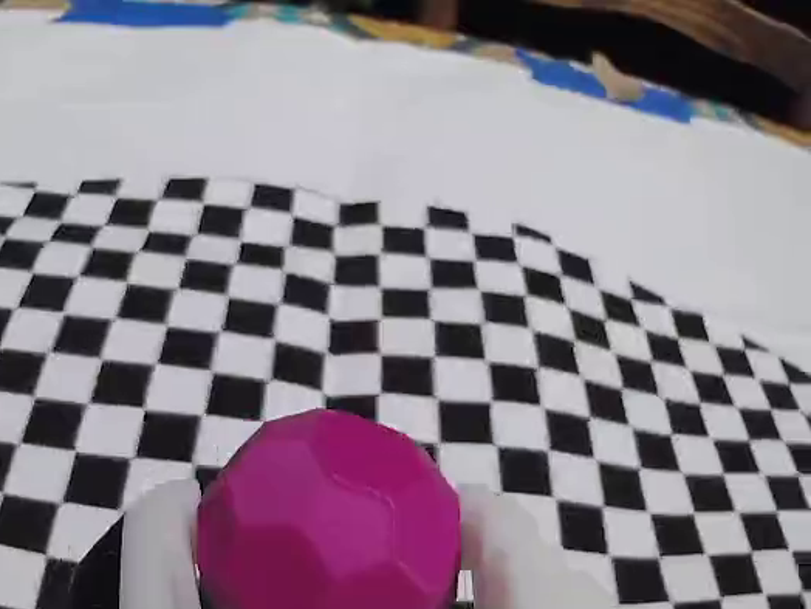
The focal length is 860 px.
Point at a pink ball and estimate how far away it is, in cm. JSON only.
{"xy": [327, 543], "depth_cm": 10.7}
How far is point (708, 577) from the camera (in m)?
0.268
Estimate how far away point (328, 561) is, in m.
0.106
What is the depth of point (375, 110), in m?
0.451
